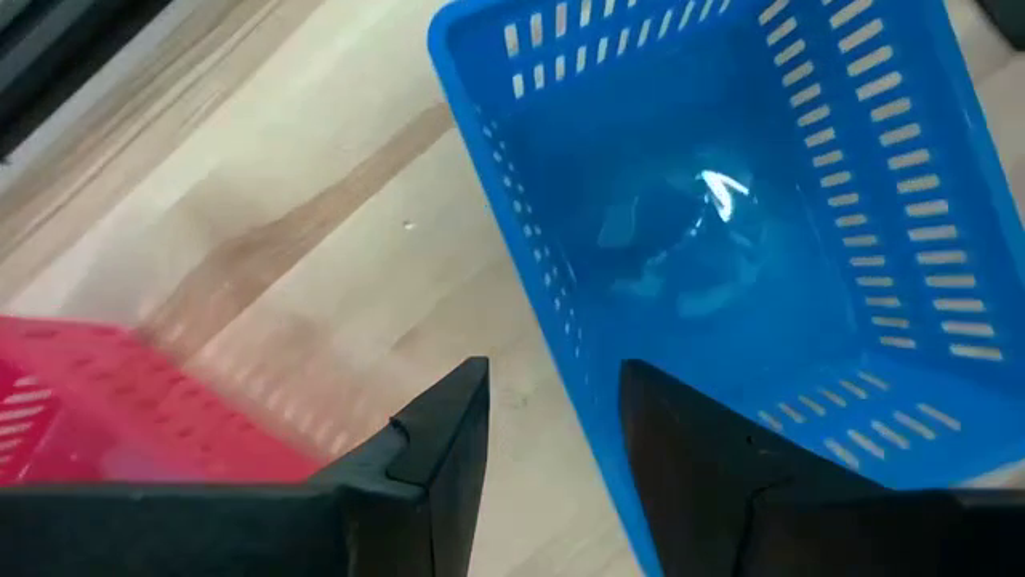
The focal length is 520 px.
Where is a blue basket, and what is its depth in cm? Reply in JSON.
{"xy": [742, 177], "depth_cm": 17.8}
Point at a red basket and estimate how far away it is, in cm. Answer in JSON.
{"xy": [112, 417], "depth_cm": 13.2}
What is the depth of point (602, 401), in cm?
18.4
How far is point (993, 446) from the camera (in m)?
0.129
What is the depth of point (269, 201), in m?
0.182
